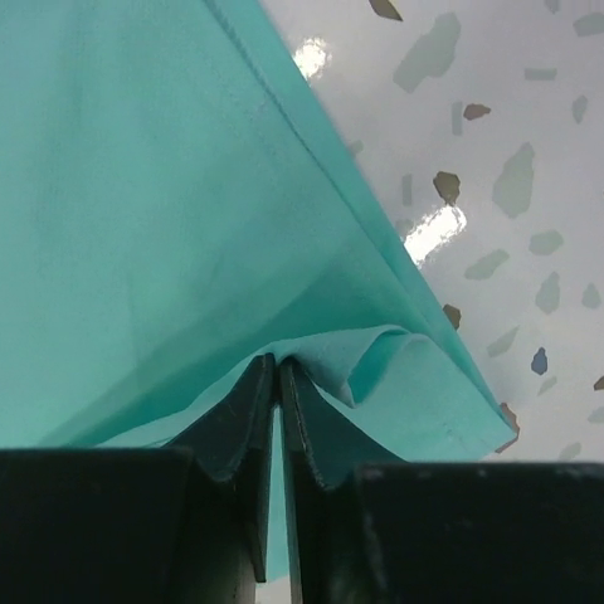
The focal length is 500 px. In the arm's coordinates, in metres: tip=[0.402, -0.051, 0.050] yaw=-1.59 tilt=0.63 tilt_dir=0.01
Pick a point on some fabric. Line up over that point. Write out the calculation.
Fabric: pixel (121, 204)
Where the gripper would land: (279, 332)
Offset right in the image ≈ -0.055 m
Offset up in the image ≈ 0.047 m
Image right, in the arm's axes = (cos(yaw), sin(yaw)) = (cos(-1.59), sin(-1.59)) = (-0.019, -1.000)
Image up, in the arm's axes = (-sin(yaw), cos(yaw)) = (1.000, -0.019)
Move = offset right · image right + offset up · image up = -0.055 · (-0.019, -1.000) + 0.047 · (1.000, -0.019) = (0.048, 0.054) m
New position = tip + move = (0.402, -0.051) + (0.048, 0.054) = (0.450, 0.003) m
Length of the move = √(0.048² + 0.054²) = 0.072 m
Lined up before the move (within 0.02 m)? 0.072 ≥ 0.02, so no
